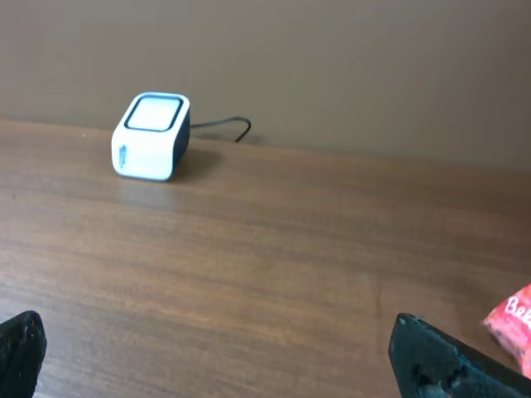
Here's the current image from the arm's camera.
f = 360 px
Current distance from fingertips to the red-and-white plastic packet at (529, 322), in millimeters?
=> 270
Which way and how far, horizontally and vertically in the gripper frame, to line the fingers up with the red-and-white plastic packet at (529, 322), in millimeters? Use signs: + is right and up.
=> 216, -110
